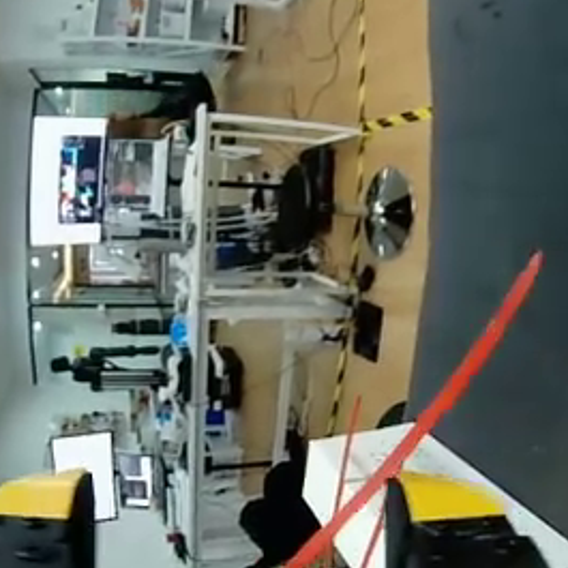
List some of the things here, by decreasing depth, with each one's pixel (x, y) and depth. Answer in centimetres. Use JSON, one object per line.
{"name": "black tripod", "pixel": [95, 369], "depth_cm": 390.2}
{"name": "computer monitor", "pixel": [136, 472], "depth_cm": 241.5}
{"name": "large display screen", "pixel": [67, 157], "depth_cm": 193.2}
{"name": "silver round metal base", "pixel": [389, 198], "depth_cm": 172.9}

